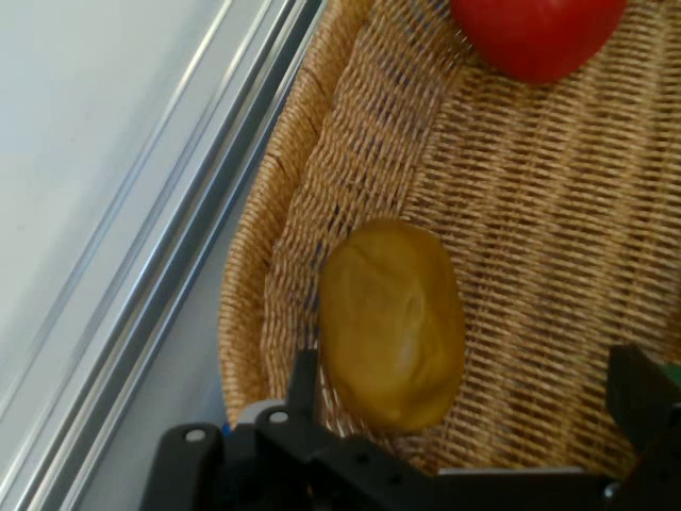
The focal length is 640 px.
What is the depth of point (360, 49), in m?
0.309
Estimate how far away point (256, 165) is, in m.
0.449
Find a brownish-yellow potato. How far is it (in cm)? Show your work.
Position in the image: (394, 319)
Endpoints: (389, 433), (393, 219)
Span in pixels = sqrt((393 - 389)^2 + (433 - 219)^2) = 214 px
Physical span ≈ 8.7 cm
Depth = focal length * physical span / span in pixels = 640 * 8.7 / 214 = 26.0 cm
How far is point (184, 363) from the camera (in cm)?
40.6
